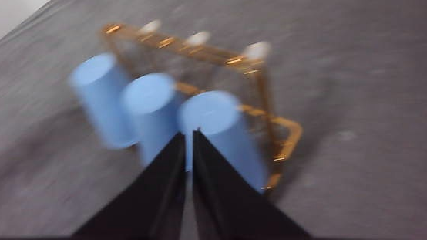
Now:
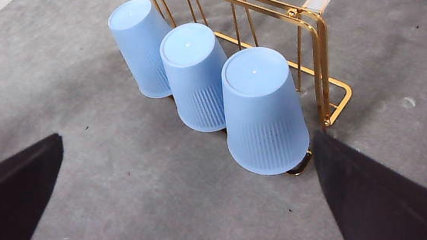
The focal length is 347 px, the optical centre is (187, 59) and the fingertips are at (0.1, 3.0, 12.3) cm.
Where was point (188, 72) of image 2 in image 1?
[151, 116]
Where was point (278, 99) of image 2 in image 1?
[232, 136]
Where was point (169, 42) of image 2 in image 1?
[132, 91]
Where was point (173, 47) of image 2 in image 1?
[135, 96]
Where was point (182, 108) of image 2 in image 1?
[148, 151]
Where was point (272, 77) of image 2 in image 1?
[226, 115]
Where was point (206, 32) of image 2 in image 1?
[165, 81]
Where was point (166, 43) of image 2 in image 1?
[128, 93]
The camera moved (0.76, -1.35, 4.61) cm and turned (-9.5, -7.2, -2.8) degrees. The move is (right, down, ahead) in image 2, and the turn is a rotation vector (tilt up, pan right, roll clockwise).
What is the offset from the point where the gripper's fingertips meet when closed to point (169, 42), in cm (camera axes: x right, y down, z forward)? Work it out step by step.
Match in image 1: (132, 91)
Lens distortion: small
With the camera's turn undone = (132, 91) rotated by (9.5, 7.2, 2.8) degrees = (176, 32)
Parallax in y = 32 - 42 = -10 px
Pixels from centre = 32 - 59 = -27 px
Depth = (focal length · move down - pixels from centre · move ahead) / parallax = (347 · (-1.35) - (-27) · 4.61) / (-10) = (-468.45 - (-124.47)) / (-10) = -343.98 / (-10) = 34.4 cm
Right of the camera = (x - centre x) · depth / focal length = (169 - 187) · 34.4 / 347 = -1.8 cm
Down from the camera = (y - centre y) · depth / focal length = (42 - 59) · 34.4 / 347 = -1.7 cm
Offset = (right, down, depth) - fingertips = (-1.8, -1.7, 34.4) - (0.1, 3.0, 12.3) = (-1.9, -4.7, 22.1) cm
Would closing now pinch that exact spot? no
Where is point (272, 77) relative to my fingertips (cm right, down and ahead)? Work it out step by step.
Match in image 1: (226, 115)
Lens distortion: small
With the camera's turn undone = (226, 115) rotated by (9.5, 7.2, 2.8) degrees = (269, 60)
Parallax in y = 60 - 77 = -17 px
Pixels from centre = 60 - 59 = 1 px
Depth = (focal length · move down - pixels from centre · move ahead) / parallax = (347 · (-1.35) - 1 · 4.61) / (-17) = (-468.45 - 4.61) / (-17) = -473.06 / (-17) = 27.8 cm
Right of the camera = (x - centre x) · depth / focal length = (272 - 187) · 27.8 / 347 = 6.8 cm
Down from the camera = (y - centre y) · depth / focal length = (77 - 59) · 27.8 / 347 = 1.4 cm
Offset = (right, down, depth) - fingertips = (6.8, 1.4, 27.8) - (0.1, 3.0, 12.3) = (6.7, -1.6, 15.5) cm
Would closing now pinch that exact spot? no
